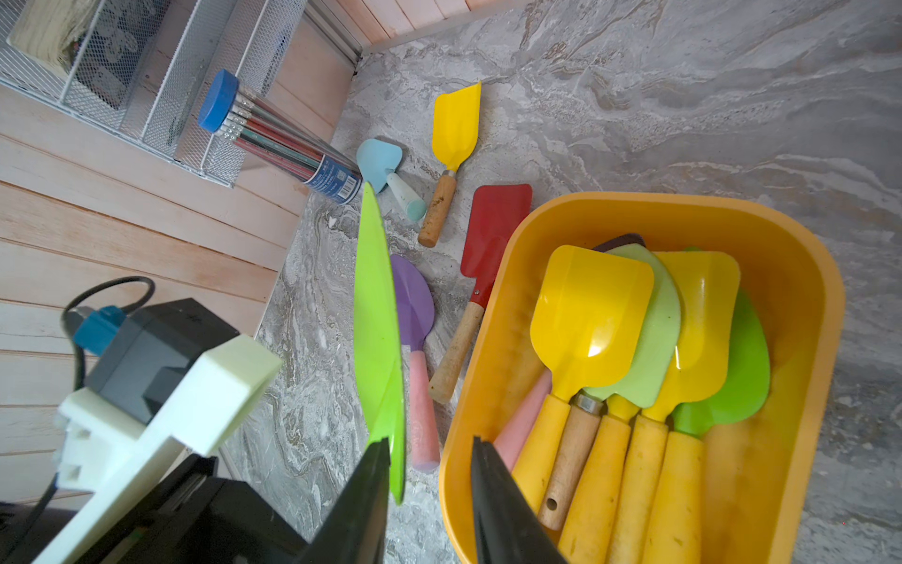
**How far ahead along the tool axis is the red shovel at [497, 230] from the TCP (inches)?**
about 9.3 inches

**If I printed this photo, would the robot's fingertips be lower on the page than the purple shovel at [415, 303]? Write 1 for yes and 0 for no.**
1

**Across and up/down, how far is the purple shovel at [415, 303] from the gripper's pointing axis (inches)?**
0.9 inches to the left; 3.8 inches down

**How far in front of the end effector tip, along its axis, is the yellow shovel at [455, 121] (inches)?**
about 14.0 inches

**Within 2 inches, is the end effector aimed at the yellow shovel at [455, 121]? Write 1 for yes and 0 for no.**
0

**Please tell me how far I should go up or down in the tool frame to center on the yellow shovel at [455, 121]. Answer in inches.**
3.0 inches up

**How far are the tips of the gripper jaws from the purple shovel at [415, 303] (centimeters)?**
about 26.9 centimeters

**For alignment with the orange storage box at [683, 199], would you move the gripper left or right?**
right

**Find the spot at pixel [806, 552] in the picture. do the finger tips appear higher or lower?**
higher

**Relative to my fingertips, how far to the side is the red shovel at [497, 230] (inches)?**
2.4 inches to the right

